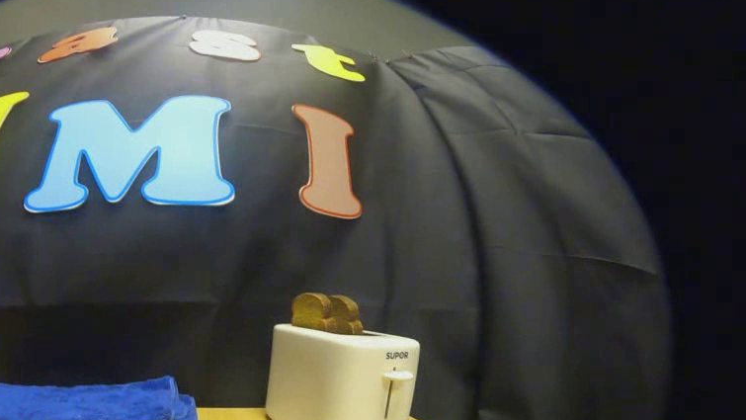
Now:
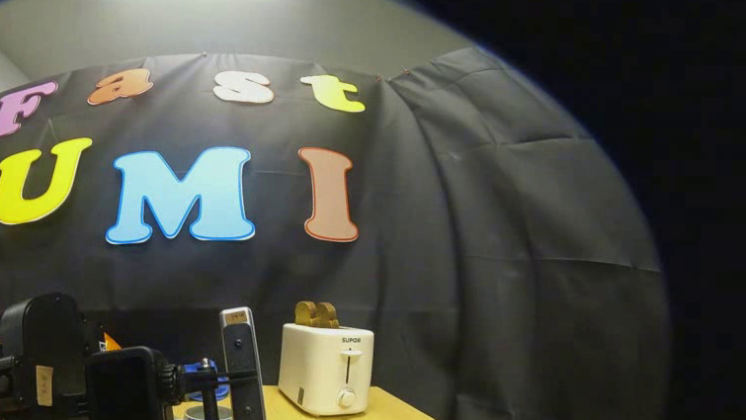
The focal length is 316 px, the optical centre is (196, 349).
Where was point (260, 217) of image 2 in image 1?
[240, 179]
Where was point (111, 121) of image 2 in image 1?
[58, 74]
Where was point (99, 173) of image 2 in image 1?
[29, 128]
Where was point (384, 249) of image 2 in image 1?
[392, 232]
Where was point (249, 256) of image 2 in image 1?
[223, 230]
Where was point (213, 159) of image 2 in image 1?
[181, 107]
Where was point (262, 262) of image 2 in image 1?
[241, 238]
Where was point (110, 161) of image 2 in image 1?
[45, 114]
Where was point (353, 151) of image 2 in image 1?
[353, 118]
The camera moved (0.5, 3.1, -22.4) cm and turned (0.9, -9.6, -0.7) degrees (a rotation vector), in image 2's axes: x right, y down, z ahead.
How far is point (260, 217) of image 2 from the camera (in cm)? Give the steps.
Same point in image 1: (240, 179)
Lens distortion: too large to triangulate
Depth by eye ≈ 68.1 cm
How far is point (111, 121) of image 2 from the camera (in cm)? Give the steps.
Same point in image 1: (58, 74)
Lens distortion: too large to triangulate
Depth by eye ≈ 65.9 cm
